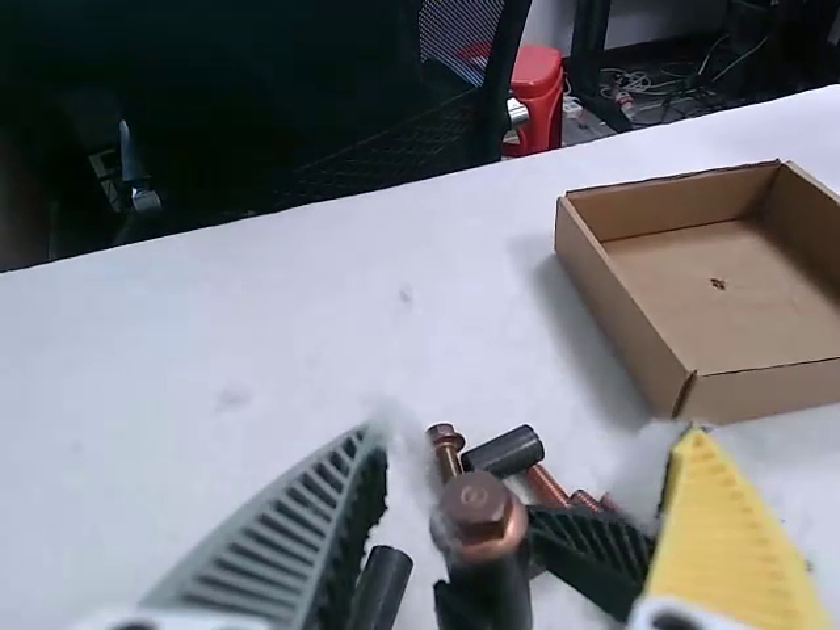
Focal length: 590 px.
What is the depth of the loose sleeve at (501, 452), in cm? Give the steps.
Actual size ≈ 1.7 cm
Endpoints: (495, 439), (512, 474)
Size in pixels = sqrt((512 - 495)^2 + (474 - 439)^2) = 39 px
Depth = focal length * actual size / size in pixels = 590 * 1.7 / 39 = 25.7 cm
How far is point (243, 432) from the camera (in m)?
0.305
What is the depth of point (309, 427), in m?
0.304
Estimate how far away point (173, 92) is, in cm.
65.8
